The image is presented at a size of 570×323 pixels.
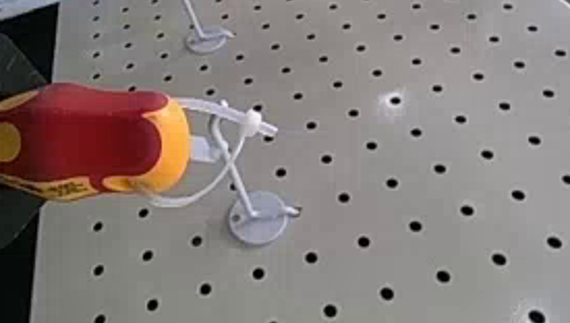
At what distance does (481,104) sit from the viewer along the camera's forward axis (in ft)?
0.995

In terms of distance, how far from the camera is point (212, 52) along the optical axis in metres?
0.366

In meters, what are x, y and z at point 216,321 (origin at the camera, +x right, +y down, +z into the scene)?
(-0.036, 0.083, 0.233)

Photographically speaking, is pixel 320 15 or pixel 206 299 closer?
pixel 206 299

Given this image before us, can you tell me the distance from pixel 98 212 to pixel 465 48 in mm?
281

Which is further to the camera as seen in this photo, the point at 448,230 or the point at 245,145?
the point at 245,145

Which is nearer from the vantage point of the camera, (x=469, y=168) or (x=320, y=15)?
(x=469, y=168)

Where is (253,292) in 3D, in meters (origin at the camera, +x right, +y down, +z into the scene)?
(-0.017, 0.069, 0.241)

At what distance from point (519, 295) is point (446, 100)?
132 millimetres

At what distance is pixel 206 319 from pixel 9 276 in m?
0.135

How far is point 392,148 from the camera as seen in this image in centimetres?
28.9

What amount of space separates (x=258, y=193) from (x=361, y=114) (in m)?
0.091

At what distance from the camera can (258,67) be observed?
349mm

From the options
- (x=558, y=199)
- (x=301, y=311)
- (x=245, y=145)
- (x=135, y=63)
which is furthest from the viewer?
(x=135, y=63)

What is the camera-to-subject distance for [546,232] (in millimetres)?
247

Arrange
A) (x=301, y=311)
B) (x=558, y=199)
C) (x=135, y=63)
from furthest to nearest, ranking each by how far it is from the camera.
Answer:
(x=135, y=63) > (x=558, y=199) > (x=301, y=311)

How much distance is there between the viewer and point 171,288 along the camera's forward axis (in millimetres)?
246

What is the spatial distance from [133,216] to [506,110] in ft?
0.806

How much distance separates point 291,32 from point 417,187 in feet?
0.570

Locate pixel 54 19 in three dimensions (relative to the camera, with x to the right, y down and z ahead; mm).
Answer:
(-243, -150, 446)

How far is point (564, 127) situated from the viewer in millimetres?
286

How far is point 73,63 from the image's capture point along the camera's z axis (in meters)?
0.381

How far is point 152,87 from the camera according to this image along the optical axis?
0.348 metres
